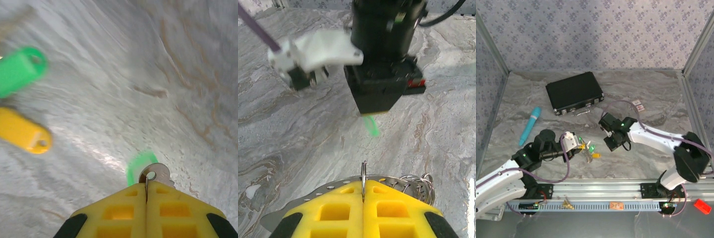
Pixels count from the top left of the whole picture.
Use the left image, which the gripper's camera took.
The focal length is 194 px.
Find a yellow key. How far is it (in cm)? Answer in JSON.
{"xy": [18, 130], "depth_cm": 14.3}
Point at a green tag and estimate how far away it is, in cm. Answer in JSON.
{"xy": [138, 166], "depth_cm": 15.5}
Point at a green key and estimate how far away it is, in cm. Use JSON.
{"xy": [15, 70], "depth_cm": 13.4}
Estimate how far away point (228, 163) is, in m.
0.16
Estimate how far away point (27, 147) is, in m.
0.14
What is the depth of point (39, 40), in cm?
13.2
